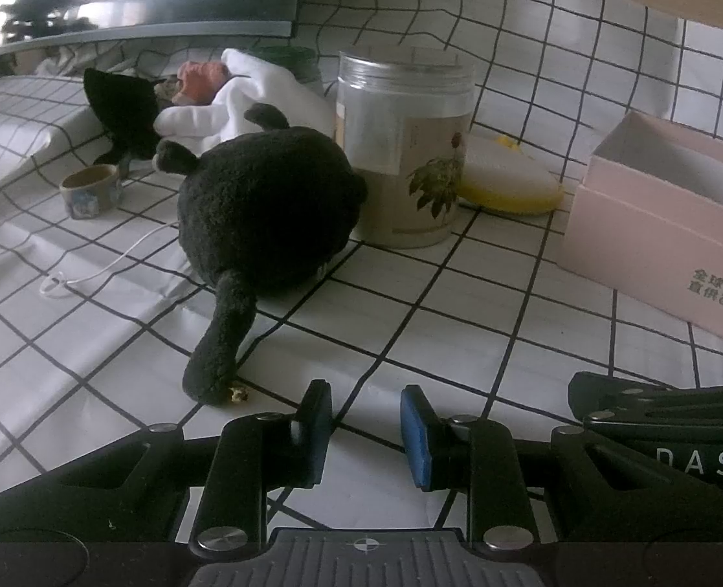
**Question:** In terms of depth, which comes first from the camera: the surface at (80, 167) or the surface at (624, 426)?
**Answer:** The surface at (624, 426).

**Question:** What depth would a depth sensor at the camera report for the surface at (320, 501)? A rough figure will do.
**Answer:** 131 millimeters.

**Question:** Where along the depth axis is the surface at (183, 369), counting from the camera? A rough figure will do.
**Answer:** 169 millimeters.

